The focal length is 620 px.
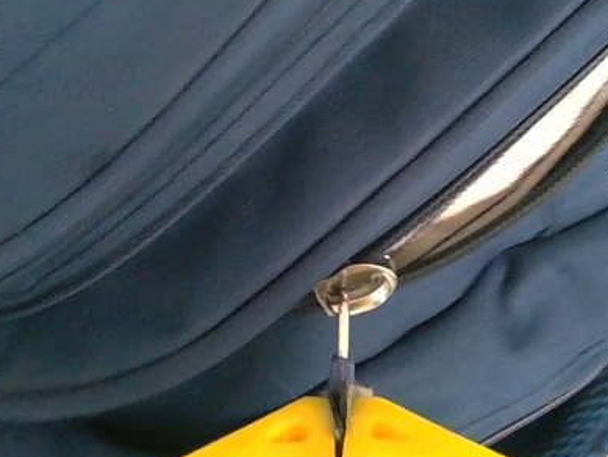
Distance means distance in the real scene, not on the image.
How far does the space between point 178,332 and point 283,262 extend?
0.084 ft

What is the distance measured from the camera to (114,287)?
0.414 feet

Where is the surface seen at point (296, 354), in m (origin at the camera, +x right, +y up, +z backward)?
(-0.002, -0.028, -0.136)

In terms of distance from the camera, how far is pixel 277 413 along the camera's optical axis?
0.085 metres

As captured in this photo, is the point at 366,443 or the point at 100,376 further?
the point at 100,376

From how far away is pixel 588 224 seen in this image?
14.3cm

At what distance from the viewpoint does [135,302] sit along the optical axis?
125 millimetres

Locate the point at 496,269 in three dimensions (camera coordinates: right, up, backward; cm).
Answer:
(4.5, -1.0, -14.3)

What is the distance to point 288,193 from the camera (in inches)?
4.55

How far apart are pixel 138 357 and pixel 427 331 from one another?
0.065 meters

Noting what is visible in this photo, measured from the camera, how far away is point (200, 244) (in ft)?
0.401

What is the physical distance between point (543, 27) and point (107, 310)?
0.322 feet

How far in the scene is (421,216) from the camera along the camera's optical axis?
0.112 m

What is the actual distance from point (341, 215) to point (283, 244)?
0.49 inches

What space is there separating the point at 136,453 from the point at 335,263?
0.238ft

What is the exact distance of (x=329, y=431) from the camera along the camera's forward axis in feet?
0.264

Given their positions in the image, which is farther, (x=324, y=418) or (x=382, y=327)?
(x=382, y=327)

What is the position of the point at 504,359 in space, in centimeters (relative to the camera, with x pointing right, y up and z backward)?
(4.8, -3.1, -14.6)

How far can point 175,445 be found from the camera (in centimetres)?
14.7

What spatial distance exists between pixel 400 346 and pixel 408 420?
63mm

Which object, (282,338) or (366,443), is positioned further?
(282,338)
